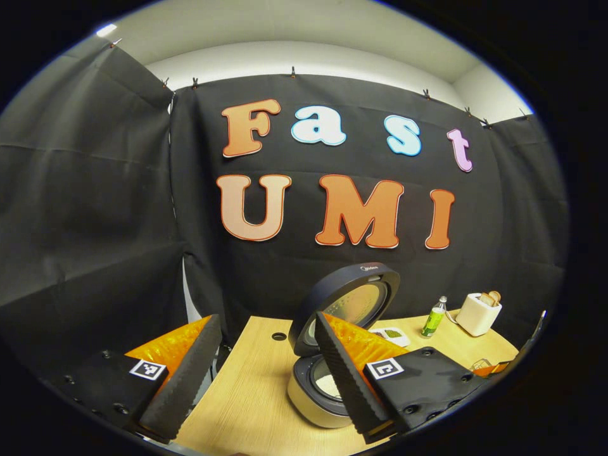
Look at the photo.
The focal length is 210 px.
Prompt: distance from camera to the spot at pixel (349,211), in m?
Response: 0.813 m

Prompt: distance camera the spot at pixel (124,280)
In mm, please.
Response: 464 mm

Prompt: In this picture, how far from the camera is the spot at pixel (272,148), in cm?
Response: 80.1 cm

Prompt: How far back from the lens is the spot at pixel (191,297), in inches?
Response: 35.8 in

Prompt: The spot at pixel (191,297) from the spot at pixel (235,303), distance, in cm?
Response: 24.8 cm

